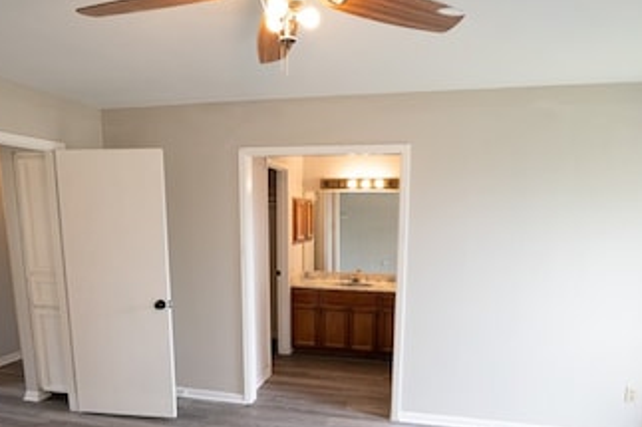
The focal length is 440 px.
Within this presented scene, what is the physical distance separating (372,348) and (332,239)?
1408 mm

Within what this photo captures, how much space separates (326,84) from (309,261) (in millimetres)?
2699

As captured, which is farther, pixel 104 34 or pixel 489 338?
pixel 489 338

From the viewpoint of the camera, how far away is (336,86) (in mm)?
3036

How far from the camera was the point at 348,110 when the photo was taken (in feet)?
10.6

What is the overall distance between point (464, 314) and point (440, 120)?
4.39 ft

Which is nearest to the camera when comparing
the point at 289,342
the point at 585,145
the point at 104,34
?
the point at 104,34

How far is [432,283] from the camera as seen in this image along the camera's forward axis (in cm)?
306

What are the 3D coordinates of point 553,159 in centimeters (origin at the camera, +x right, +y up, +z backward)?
(149, 30, -290)

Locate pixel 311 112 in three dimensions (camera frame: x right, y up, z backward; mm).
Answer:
(-67, 668, -3294)

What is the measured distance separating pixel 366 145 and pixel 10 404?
11.4ft

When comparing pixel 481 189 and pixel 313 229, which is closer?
pixel 481 189

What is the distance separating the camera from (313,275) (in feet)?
17.2

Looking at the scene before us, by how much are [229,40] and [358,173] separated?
9.77ft

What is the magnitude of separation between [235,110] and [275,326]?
2.42 metres

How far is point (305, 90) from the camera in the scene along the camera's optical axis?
3134 mm

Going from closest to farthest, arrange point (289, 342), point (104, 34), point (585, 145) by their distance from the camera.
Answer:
point (104, 34)
point (585, 145)
point (289, 342)

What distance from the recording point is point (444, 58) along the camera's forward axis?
2493 mm

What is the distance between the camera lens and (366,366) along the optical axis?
4.36 m

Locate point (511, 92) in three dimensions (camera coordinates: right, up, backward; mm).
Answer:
(1220, 723, -2978)

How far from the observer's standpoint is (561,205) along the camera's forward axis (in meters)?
2.88

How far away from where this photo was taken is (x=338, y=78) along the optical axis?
2863 mm

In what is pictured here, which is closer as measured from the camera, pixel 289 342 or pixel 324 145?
pixel 324 145
